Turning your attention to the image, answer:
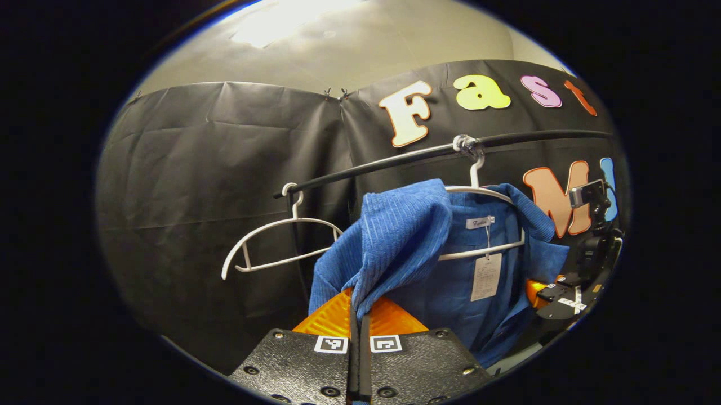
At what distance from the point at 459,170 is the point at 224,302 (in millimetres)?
952

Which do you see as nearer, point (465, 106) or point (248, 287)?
point (248, 287)

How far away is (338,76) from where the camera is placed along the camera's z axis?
1.035m

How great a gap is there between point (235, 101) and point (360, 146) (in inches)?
26.75

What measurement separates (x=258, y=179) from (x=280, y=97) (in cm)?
54.7

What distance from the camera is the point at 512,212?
0.226 metres

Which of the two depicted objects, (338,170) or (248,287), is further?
(338,170)

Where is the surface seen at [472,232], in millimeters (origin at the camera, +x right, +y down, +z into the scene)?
(172, 47, 233)

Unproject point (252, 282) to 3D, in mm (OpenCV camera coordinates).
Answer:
(-330, 270, 435)

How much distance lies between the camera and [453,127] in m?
0.602

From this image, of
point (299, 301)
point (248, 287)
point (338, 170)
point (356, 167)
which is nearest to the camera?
point (356, 167)

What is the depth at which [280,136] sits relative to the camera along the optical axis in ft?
2.130

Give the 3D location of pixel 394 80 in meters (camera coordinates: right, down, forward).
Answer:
(0.200, -0.812, 0.783)

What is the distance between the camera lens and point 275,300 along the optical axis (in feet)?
1.512

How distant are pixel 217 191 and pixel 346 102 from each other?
0.986 m

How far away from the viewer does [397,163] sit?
28.2 cm

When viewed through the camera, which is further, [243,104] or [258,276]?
[243,104]

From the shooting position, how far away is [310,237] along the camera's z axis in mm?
636

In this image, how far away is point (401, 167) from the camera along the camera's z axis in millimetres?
752

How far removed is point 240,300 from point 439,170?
870 mm

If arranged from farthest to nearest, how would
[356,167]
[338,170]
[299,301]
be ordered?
[338,170] → [299,301] → [356,167]

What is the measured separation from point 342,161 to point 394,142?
0.278 metres

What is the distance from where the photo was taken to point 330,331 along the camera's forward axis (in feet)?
0.229
